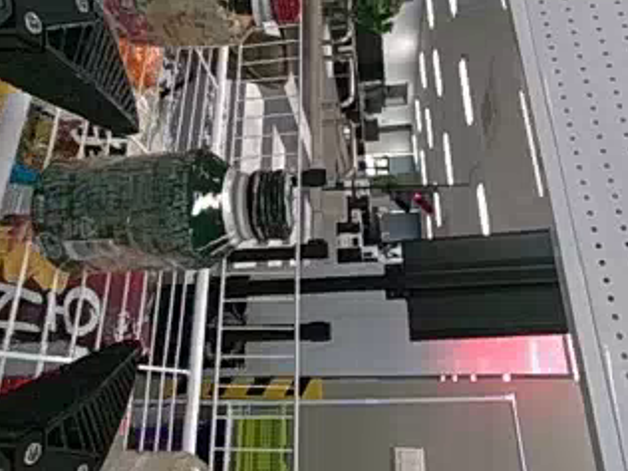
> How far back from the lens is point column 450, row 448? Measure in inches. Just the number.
69.9
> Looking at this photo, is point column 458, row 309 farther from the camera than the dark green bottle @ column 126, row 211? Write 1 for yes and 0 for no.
1
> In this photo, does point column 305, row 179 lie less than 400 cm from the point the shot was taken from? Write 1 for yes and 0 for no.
1
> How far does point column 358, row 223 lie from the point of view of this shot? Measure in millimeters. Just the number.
8606
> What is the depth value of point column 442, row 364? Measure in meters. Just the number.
1.981
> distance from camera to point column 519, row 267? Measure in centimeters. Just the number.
130.8
